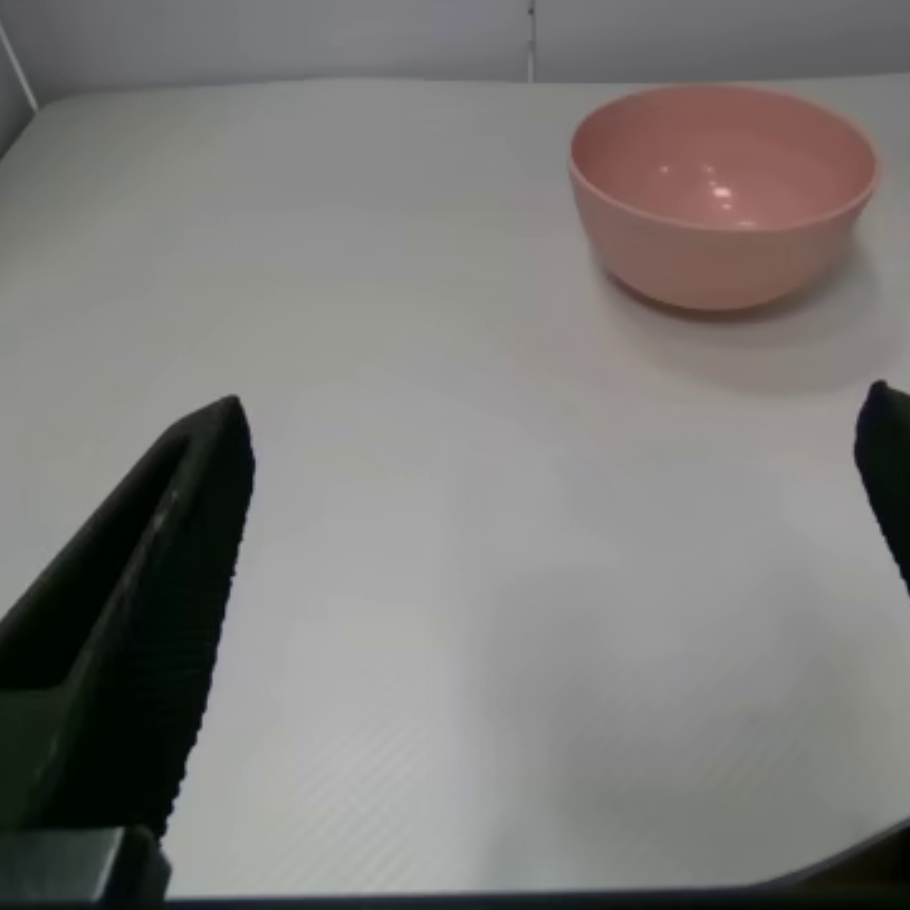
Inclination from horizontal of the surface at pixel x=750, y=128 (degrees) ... 70 deg
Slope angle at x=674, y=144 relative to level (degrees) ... 65 deg
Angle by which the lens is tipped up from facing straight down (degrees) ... 44 deg
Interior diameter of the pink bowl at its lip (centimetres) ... 13.1 centimeters
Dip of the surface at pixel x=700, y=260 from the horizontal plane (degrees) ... 73 deg
